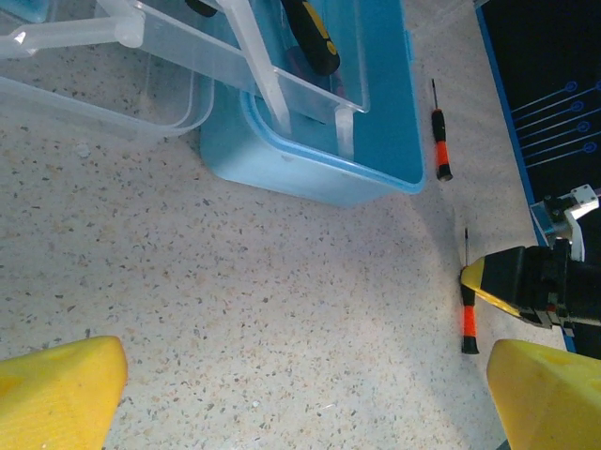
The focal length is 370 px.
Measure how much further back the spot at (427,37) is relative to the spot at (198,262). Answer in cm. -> Roughly 29 cm.
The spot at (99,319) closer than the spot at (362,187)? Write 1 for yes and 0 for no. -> 1
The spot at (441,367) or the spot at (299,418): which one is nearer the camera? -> I'd say the spot at (299,418).
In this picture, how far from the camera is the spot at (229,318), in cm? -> Looks like 22 cm.
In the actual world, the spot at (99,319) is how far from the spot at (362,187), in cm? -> Straight line: 17 cm.
